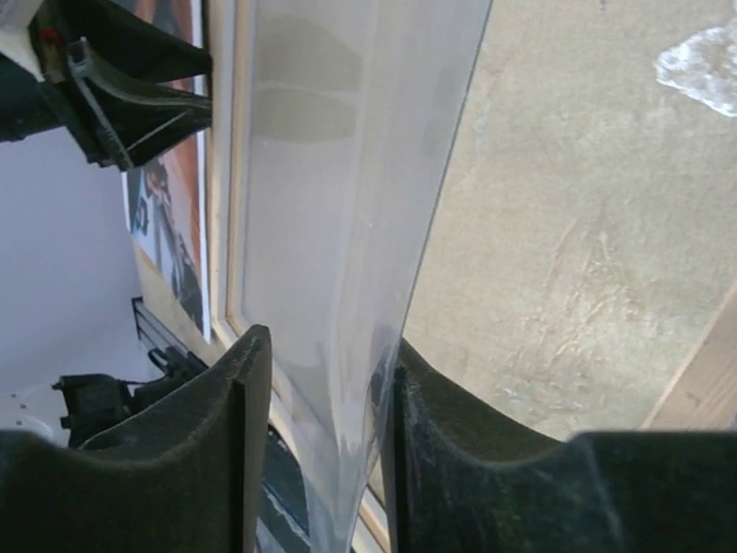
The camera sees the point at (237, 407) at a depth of 10.1 cm.
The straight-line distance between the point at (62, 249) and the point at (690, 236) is 79.5 cm.
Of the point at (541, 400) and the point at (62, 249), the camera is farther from the point at (62, 249).
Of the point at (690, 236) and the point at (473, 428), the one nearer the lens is the point at (473, 428).
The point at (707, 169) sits 15.2 cm from the camera.
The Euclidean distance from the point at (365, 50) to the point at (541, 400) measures 16.7 cm.
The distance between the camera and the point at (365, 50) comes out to 24.9 cm.
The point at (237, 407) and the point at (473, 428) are 4.4 cm apart.
